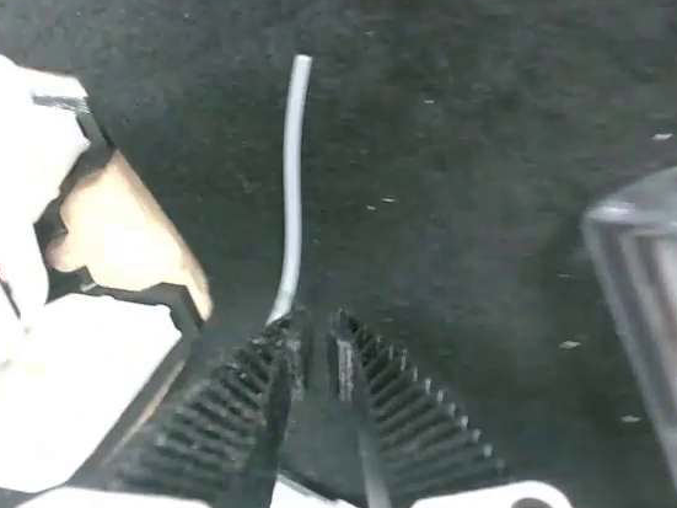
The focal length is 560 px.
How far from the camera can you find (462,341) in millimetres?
155

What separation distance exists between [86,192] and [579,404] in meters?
0.150

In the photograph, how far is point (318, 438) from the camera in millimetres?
165

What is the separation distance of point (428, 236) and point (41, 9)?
11.7 centimetres

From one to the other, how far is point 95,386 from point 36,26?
0.096 metres

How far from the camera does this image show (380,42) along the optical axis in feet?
0.464

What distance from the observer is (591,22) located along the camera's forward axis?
0.448 ft

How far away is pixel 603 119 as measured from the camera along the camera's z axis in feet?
0.462

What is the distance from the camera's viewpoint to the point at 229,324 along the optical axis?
160 millimetres

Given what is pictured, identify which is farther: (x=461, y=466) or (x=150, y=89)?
(x=150, y=89)

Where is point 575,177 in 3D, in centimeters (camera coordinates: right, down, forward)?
(6.2, -2.0, 14.4)

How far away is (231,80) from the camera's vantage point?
146 millimetres

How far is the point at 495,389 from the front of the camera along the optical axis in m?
0.157

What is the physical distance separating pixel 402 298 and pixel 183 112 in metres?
0.077

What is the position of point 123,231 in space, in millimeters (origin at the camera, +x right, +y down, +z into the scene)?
(-60, -6, 159)

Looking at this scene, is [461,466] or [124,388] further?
[124,388]
